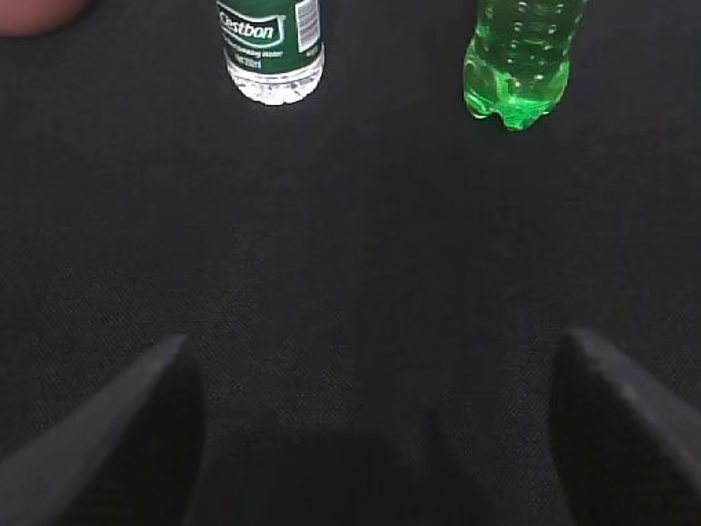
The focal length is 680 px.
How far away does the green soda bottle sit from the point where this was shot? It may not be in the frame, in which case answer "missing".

26.9 centimeters.

